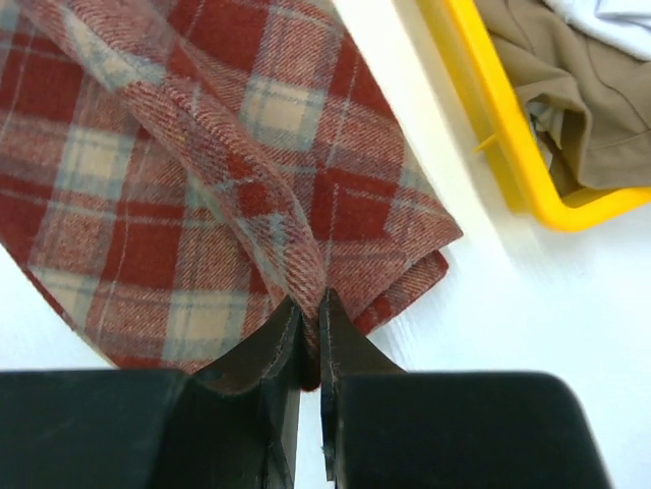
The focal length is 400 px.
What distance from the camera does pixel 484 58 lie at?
0.20m

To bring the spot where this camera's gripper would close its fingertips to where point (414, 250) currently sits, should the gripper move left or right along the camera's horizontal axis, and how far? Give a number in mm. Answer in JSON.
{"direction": "right", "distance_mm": 53}

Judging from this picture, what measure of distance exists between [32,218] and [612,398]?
0.38 metres

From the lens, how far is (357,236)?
22.9cm

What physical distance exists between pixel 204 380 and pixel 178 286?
0.19 meters

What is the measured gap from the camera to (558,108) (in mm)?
202

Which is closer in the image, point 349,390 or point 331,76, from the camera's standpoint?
point 349,390

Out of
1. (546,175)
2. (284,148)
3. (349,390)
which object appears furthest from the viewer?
(284,148)

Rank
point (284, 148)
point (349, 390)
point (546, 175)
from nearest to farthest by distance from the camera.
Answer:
point (349, 390), point (546, 175), point (284, 148)

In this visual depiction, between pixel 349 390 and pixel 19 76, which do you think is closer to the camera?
pixel 349 390

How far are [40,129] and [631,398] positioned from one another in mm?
413

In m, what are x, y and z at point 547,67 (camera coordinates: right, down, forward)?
(0.120, -0.098, 0.217)

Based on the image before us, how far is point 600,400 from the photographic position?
0.25 m

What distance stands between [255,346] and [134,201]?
19.5cm

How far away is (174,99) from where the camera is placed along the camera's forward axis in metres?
0.14

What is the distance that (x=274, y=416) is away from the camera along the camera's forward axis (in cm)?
5.9

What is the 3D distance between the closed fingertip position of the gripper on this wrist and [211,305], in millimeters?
113

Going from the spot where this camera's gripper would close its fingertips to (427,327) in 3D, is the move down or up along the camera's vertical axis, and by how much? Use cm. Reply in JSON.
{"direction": "down", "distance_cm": 3.1}

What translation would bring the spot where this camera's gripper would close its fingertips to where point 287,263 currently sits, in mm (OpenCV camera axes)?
(-8, -14, -15)

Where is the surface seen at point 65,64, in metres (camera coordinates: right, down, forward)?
(-0.167, -0.117, 0.254)

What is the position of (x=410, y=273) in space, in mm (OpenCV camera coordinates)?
(48, 15, 232)

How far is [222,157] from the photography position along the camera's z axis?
0.14 meters

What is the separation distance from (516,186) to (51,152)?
28.6 cm

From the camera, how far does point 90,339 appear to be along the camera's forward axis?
0.795ft

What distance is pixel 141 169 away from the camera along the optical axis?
251 mm

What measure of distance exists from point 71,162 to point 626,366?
14.85 inches
